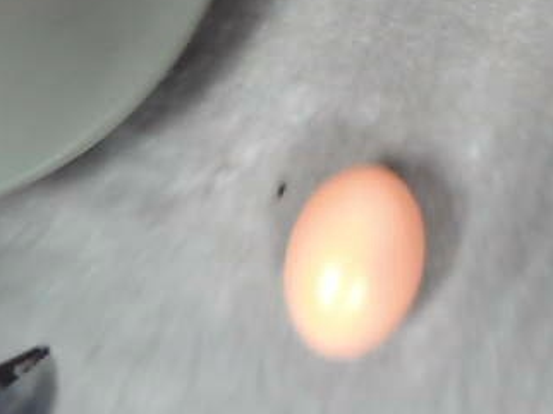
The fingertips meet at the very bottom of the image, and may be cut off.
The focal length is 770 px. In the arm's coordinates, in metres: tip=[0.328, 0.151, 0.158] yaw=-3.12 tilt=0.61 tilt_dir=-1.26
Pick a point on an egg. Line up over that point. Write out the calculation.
Egg: pixel (354, 260)
Spot straight below the gripper: (417, 397)
Offset right in the picture ≈ -0.015 m
Offset up in the picture ≈ 0.039 m
Picture right, in the arm's axes = (cos(yaw), sin(yaw)) = (cos(-3.12), sin(-3.12)) = (-1.000, -0.022)
Picture up, in the arm's axes = (-sin(yaw), cos(yaw)) = (0.022, -1.000)
Move = offset right × picture right + offset up × picture up = -0.015 × (-1.000, -0.022) + 0.039 × (0.022, -1.000) = (0.016, -0.039) m
New position = tip + move = (0.328, 0.151) + (0.016, -0.039) = (0.344, 0.112) m
Length of the move = √(0.016² + (-0.039)²) = 0.042 m
Already lined up (within 0.02 m)? 0.042 ≥ 0.02, so no
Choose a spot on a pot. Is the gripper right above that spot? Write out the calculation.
Pot: pixel (35, 16)
Spot straight below the gripper: (417, 397)
Offset right in the picture ≈ -0.092 m
Offset up in the picture ≈ 0.096 m
Picture right, in the arm's axes = (cos(yaw), sin(yaw)) = (cos(-3.12), sin(-3.12)) = (-1.000, -0.022)
Picture up, in the arm's axes = (-sin(yaw), cos(yaw)) = (0.022, -1.000)
Move = offset right × picture right + offset up × picture up = -0.092 × (-1.000, -0.022) + 0.096 × (0.022, -1.000) = (0.094, -0.094) m
New position = tip + move = (0.328, 0.151) + (0.094, -0.094) = (0.422, 0.057) m
Length of the move = √(0.094² + (-0.094)²) = 0.133 m
Lined up (within 0.02 m)? 0.133 ≥ 0.02, so no
